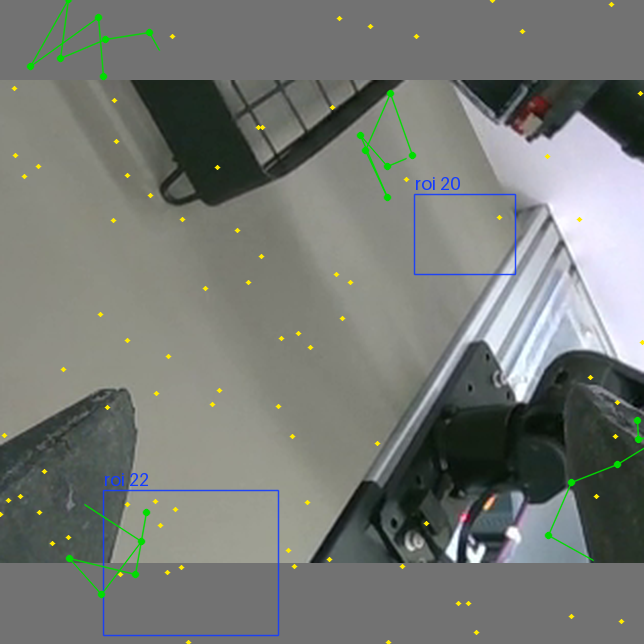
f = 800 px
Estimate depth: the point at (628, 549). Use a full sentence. The estimated depth of the point at (628, 549) from the camera is 11.4 cm.
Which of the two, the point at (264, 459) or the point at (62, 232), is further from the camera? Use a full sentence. For the point at (264, 459) versus the point at (62, 232), the deeper object is the point at (264, 459).
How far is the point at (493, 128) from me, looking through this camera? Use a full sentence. The point at (493, 128) lies at roughly 76.5 cm from the camera.
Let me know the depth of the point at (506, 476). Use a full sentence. The range from the camera to the point at (506, 476) is 54.3 cm.
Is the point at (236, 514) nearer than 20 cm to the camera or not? no
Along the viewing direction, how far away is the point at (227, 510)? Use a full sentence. The point at (227, 510) appears at a camera distance of 43.9 cm.
